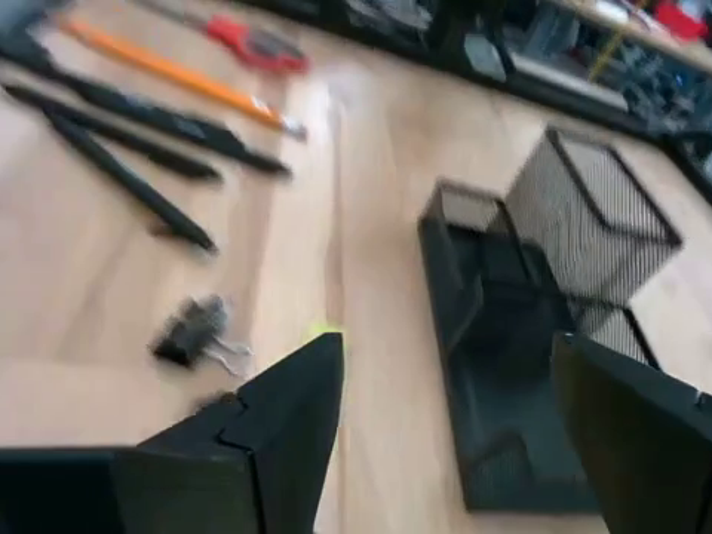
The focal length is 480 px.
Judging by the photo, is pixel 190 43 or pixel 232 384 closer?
pixel 232 384

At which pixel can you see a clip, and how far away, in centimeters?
(196, 334), 22.1 centimeters

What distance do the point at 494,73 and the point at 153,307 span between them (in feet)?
1.675

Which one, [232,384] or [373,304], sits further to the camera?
[373,304]

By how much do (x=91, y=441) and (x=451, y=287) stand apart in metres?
0.184

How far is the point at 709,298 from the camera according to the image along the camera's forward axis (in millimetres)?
408

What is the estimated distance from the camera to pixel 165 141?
1.070ft

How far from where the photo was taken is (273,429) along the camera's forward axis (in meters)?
0.066

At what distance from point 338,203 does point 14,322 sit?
193 mm

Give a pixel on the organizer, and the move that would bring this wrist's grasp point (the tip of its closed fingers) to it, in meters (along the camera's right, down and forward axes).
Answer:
(531, 297), offset (0.077, -0.002, 0.150)

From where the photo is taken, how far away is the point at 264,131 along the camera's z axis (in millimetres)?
372

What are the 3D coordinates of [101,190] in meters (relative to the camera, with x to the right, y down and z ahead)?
(-0.140, -0.042, 0.280)

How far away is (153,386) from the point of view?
0.211 meters

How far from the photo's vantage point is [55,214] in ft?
0.849

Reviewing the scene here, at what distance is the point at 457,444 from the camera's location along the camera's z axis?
0.231 metres

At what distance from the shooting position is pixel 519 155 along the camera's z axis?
1.611 ft

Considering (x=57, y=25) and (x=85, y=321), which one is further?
(x=57, y=25)

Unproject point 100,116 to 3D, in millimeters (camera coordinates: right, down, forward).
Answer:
(-158, -94, 313)
